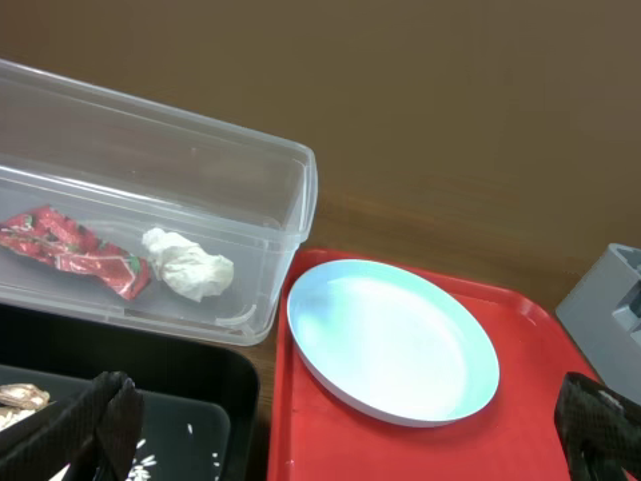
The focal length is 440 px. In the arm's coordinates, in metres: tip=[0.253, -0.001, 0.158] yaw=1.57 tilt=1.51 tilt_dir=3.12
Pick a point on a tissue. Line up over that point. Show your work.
Tissue: pixel (188, 263)
Going straight down, the gripper lands: below the picture
Gap right in the picture ≈ -0.078 m
Gap up in the picture ≈ 0.184 m
Picture right, in the arm's axes = (cos(yaw), sin(yaw)) = (cos(1.57), sin(1.57)) = (0.001, 1.000)
Picture up, in the arm's axes = (-sin(yaw), cos(yaw)) = (-1.000, 0.001)
Move = gap right * picture right + gap up * picture up = -0.078 * (0.001, 1.000) + 0.184 * (-1.000, 0.001) = (-0.184, -0.078) m
Goal = tip + move = (0.253, -0.001) + (-0.184, -0.078) = (0.069, -0.079) m
Length of the move = sqrt((-0.184)^2 + (-0.078)^2) = 0.200 m
Lined up already (within 0.02 m)? 0.200 >= 0.02, so no
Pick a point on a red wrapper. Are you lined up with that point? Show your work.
Red wrapper: pixel (62, 245)
Going straight down, the gripper lands: below the picture
Gap right in the picture ≈ -0.163 m
Gap up in the picture ≈ 0.185 m
Picture right, in the arm's axes = (cos(yaw), sin(yaw)) = (cos(1.57), sin(1.57)) = (0.001, 1.000)
Picture up, in the arm's axes = (-sin(yaw), cos(yaw)) = (-1.000, 0.001)
Move = gap right * picture right + gap up * picture up = -0.163 * (0.001, 1.000) + 0.185 * (-1.000, 0.001) = (-0.185, -0.163) m
Goal = tip + move = (0.253, -0.001) + (-0.185, -0.163) = (0.068, -0.164) m
Length of the move = sqrt((-0.185)^2 + (-0.163)^2) = 0.247 m
Lined up (within 0.02 m)? 0.247 >= 0.02, so no
